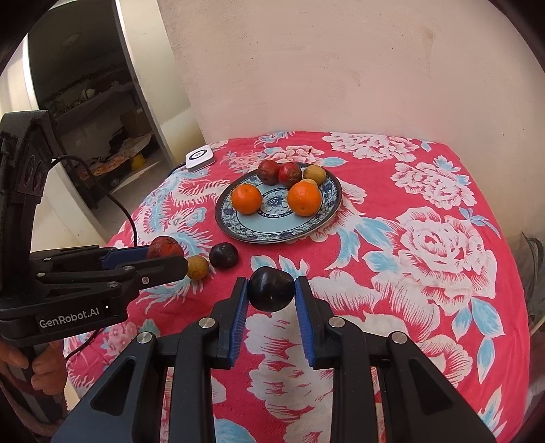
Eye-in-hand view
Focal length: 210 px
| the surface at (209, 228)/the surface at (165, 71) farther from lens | surface at (165, 71) |
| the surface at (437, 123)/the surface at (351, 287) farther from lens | surface at (437, 123) |
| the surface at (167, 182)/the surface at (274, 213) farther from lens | surface at (167, 182) |
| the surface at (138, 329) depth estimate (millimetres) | 160 |
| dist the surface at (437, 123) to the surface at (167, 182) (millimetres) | 550 |
